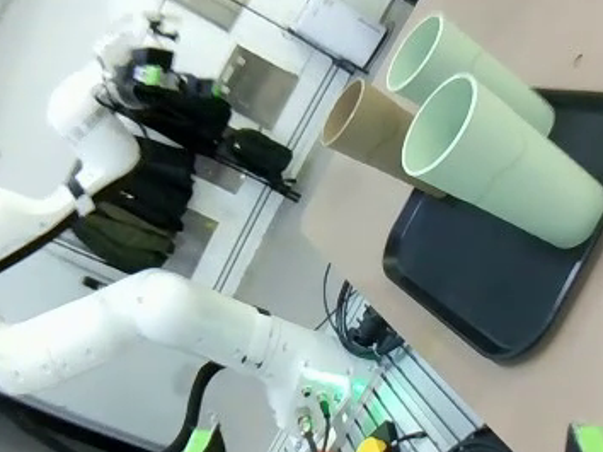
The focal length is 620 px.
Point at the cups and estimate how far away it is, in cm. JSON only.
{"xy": [506, 164], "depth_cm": 43.7}
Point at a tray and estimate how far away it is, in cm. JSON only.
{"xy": [516, 285], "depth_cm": 55.6}
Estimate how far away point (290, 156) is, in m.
4.17
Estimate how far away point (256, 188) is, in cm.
434.5
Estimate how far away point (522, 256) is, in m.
0.57
